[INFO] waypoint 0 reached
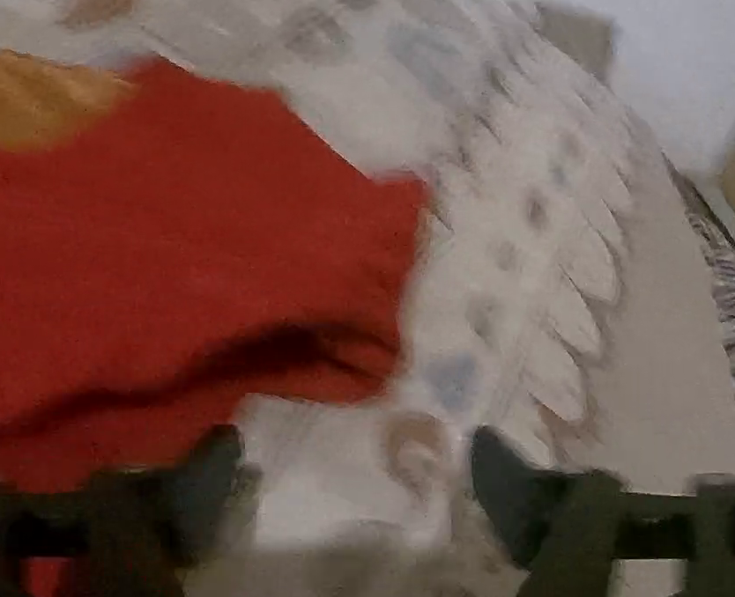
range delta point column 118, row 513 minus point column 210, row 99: -235 mm.
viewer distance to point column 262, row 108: 327 mm.
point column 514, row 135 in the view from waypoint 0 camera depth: 417 mm.
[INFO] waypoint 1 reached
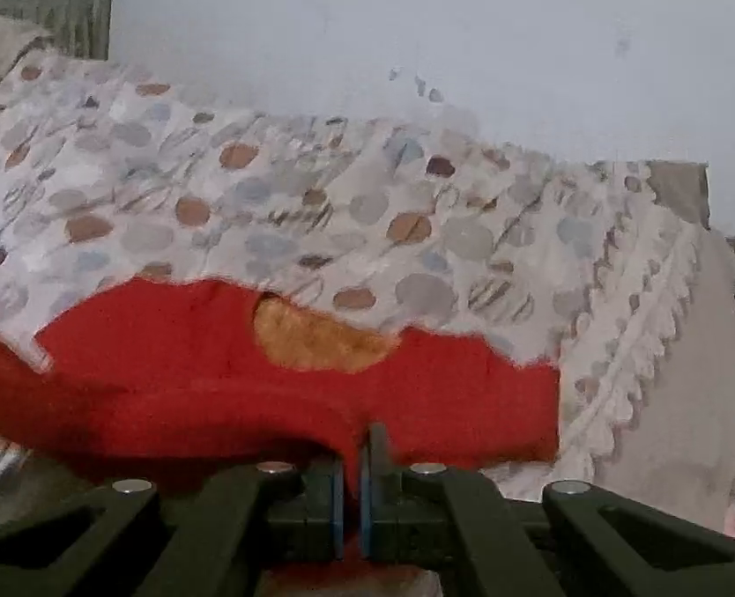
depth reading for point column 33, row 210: 823 mm.
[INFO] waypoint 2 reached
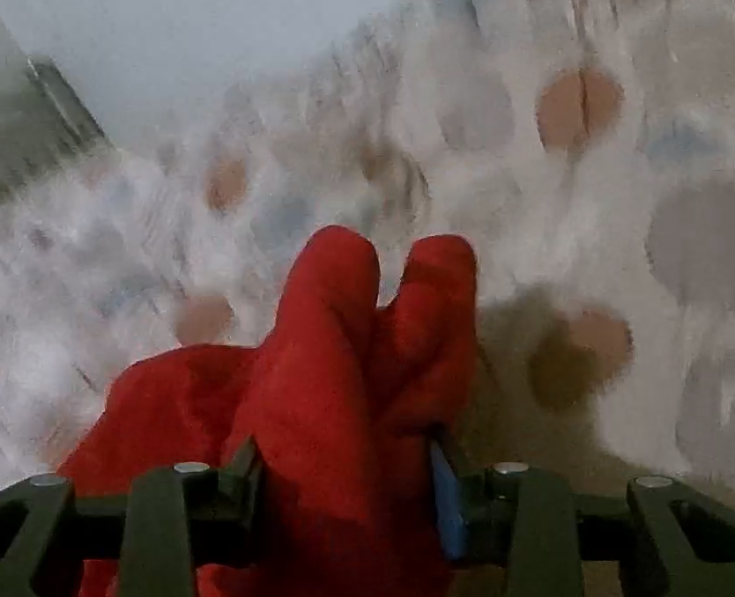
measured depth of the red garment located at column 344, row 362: 129 mm.
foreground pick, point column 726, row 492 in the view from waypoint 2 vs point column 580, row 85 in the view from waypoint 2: Point column 726, row 492 in the view from waypoint 2.
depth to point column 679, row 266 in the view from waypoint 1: 826 mm.
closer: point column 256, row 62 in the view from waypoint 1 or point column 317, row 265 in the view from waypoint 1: Point column 317, row 265 in the view from waypoint 1.
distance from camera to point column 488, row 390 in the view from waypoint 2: 274 mm.
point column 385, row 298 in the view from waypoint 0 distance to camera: 247 mm.
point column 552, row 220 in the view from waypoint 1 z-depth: 895 mm.
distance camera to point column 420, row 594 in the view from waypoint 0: 174 mm.
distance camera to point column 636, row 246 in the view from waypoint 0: 390 mm.
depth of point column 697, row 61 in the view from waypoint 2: 321 mm.
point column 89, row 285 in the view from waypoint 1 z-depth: 695 mm.
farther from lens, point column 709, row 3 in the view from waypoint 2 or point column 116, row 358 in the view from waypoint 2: Point column 116, row 358 in the view from waypoint 2.
